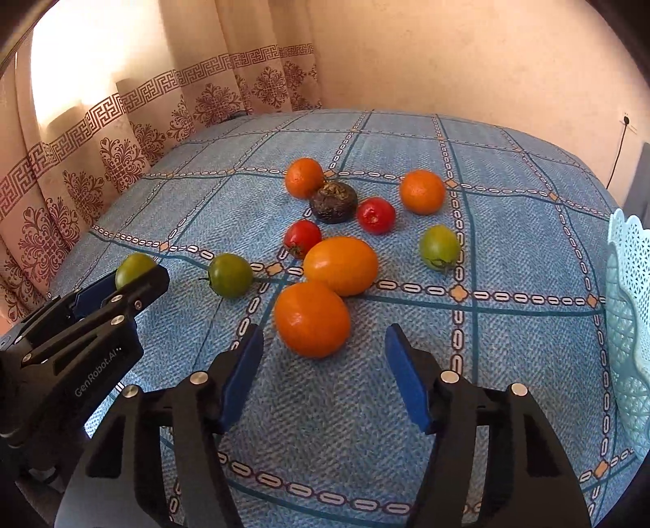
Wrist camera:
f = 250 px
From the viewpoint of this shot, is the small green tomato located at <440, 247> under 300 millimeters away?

yes

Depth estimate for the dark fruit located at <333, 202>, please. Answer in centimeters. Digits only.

18.9

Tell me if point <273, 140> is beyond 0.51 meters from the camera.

no

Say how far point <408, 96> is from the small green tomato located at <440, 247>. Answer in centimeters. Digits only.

101.0

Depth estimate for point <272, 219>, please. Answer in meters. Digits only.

0.215

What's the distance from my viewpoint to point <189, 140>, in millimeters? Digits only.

414

